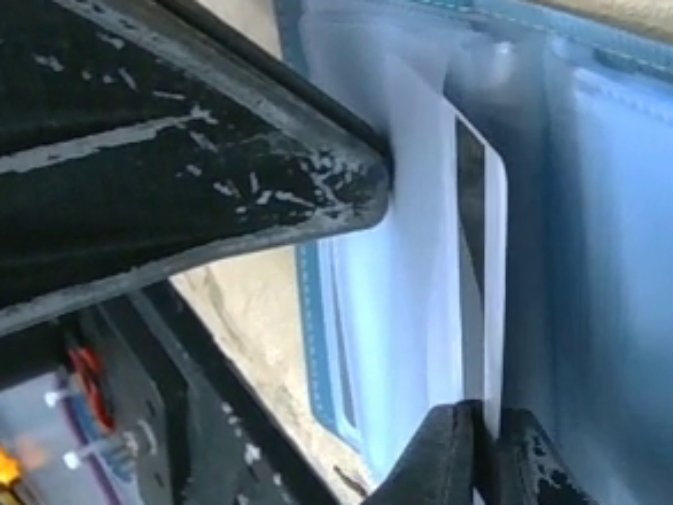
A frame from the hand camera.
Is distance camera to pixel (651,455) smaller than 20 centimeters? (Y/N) Y.
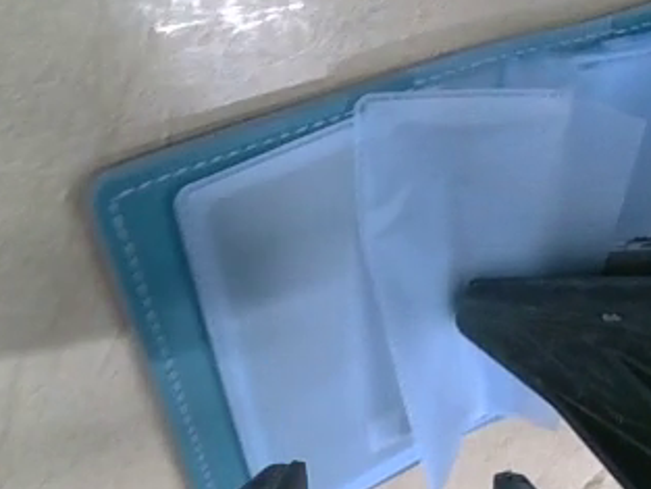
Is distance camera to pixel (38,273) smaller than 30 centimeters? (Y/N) Y.
